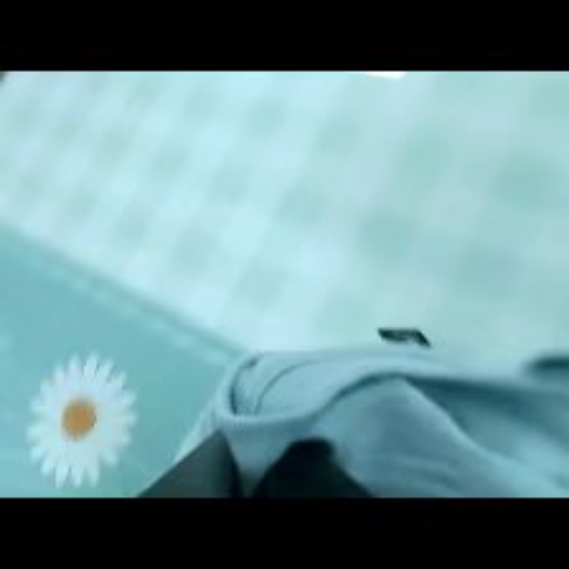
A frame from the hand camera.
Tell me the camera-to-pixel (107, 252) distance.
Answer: around 22.4 inches
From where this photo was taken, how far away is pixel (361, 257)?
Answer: around 18.2 inches
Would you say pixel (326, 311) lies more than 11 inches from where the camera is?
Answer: yep
